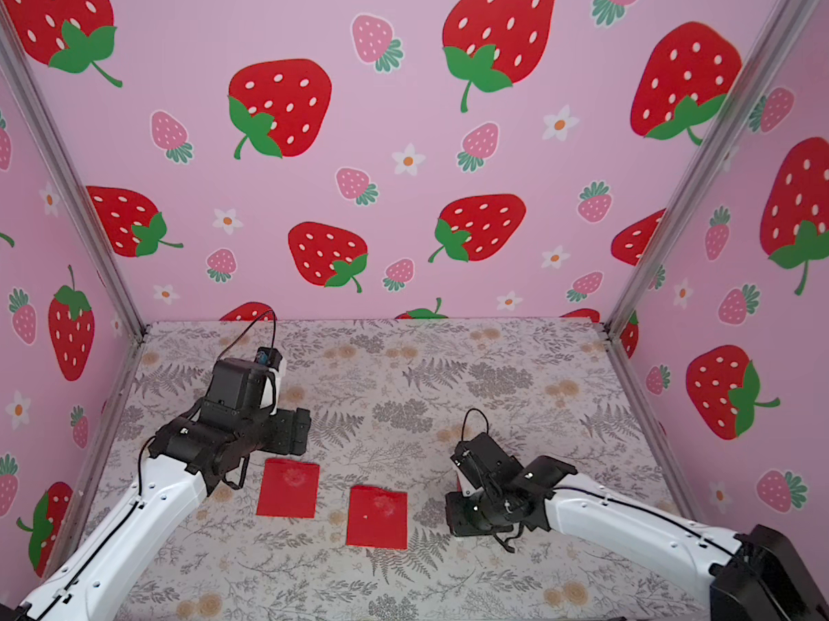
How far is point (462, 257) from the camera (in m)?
1.13
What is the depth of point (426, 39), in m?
0.81
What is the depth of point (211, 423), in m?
0.60
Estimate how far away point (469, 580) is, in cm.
85.8
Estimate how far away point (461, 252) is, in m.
1.11
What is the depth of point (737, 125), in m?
0.87
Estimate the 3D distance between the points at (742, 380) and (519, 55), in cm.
67.1
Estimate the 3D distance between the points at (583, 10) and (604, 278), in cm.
57.2
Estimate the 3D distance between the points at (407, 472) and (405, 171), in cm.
58.9
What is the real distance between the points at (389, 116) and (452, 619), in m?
0.87
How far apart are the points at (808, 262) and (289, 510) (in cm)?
91.9
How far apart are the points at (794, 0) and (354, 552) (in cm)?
109.1
